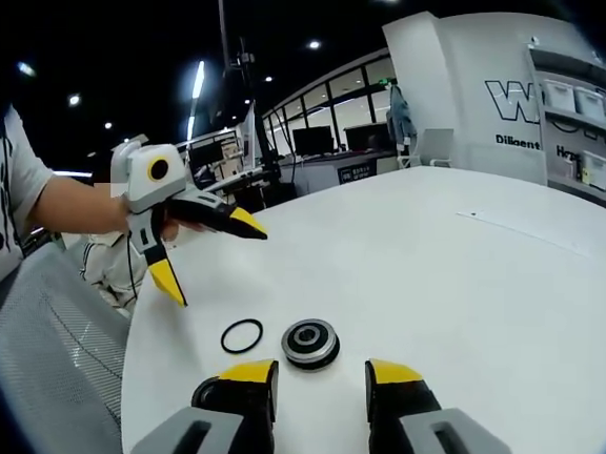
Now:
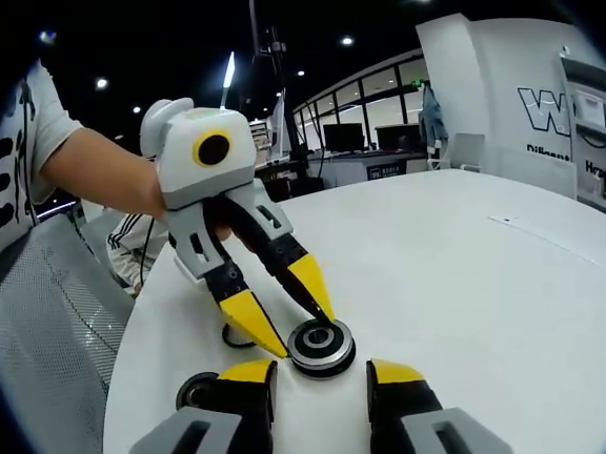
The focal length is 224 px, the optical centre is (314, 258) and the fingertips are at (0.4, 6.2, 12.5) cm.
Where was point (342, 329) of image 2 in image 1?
[326, 327]
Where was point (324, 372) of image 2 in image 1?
[313, 365]
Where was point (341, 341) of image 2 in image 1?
[326, 337]
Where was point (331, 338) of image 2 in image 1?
[318, 336]
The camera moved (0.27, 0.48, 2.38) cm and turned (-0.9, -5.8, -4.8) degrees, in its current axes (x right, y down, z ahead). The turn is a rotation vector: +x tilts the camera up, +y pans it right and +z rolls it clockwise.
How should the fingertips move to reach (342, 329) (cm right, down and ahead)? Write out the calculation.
In image 1: (326, 327)
Lens distortion: small
With the camera's turn undone = (326, 327) rotated by (0.9, 5.8, 4.8) degrees = (343, 326)
Parallax in y = 326 − 329 = -3 px, too small to triangulate
Estimated depth ≈ 13.9 cm
Right of the camera ≈ 1.8 cm
Down from the camera ≈ 4.6 cm
Offset = (right, down, depth) − fingertips = (1.8, 4.6, 13.9) − (0.4, 6.2, 12.5) = (1.4, -1.6, 1.4) cm
Between the fingers? maybe
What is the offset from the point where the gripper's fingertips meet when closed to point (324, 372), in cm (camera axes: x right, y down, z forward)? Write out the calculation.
In image 1: (313, 365)
Lens distortion: too large to triangulate
Estimated depth ≈ 12.3 cm
Right of the camera ≈ 0.6 cm
Down from the camera ≈ 6.9 cm
Offset = (right, down, depth) − fingertips = (0.6, 6.9, 12.3) − (0.4, 6.2, 12.5) = (0.2, 0.7, -0.2) cm
Between the fingers? yes
